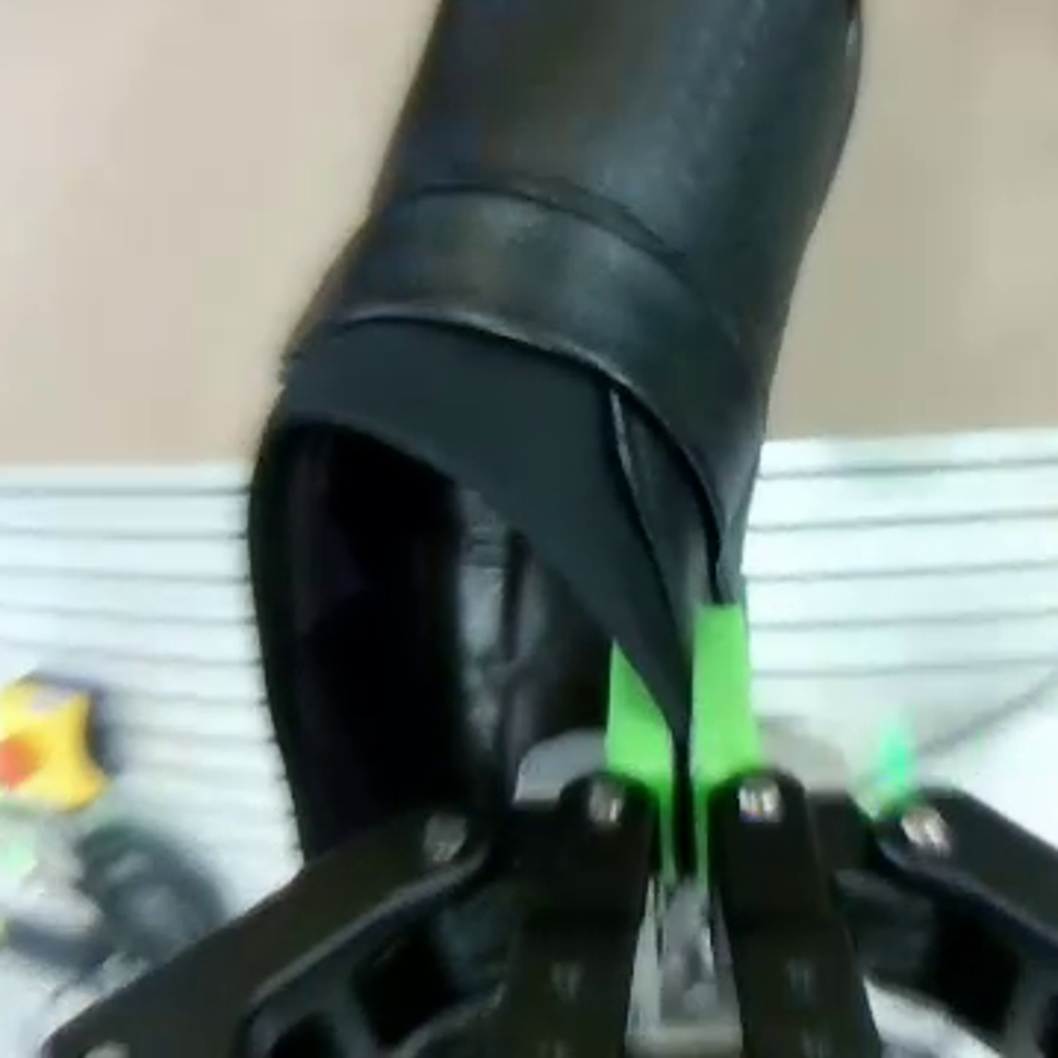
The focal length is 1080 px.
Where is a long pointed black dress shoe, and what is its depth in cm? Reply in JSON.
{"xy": [508, 455], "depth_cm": 12.9}
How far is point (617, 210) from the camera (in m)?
0.14
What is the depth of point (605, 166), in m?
0.15
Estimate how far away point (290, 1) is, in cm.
45.0
